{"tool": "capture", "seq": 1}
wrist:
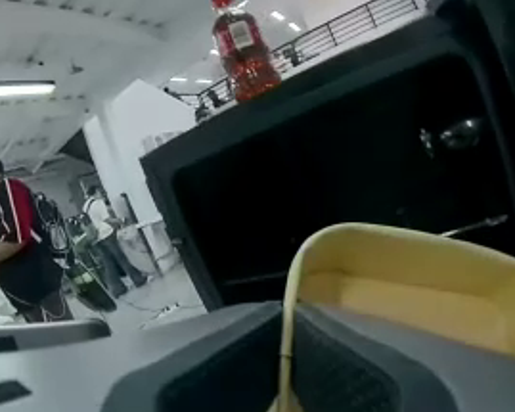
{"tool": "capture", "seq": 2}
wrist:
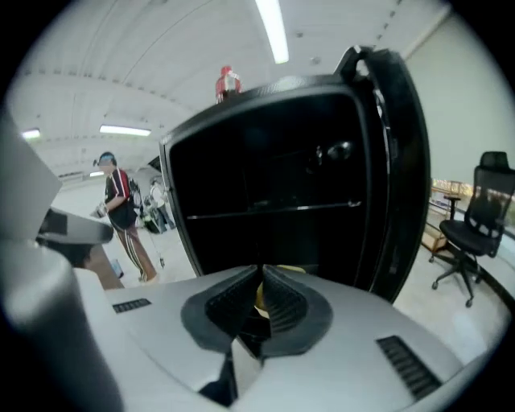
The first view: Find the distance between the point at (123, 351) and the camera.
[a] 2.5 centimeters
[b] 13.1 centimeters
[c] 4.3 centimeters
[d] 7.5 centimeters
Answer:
[d] 7.5 centimeters
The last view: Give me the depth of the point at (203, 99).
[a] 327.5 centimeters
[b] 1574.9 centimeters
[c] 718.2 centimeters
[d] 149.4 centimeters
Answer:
[d] 149.4 centimeters
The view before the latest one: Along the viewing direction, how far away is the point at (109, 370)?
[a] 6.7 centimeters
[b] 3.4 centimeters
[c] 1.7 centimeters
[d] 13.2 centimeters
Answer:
[a] 6.7 centimeters
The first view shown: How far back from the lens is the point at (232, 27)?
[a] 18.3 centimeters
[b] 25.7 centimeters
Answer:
[b] 25.7 centimeters
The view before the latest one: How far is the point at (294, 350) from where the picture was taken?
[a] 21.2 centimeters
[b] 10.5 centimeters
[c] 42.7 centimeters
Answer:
[b] 10.5 centimeters
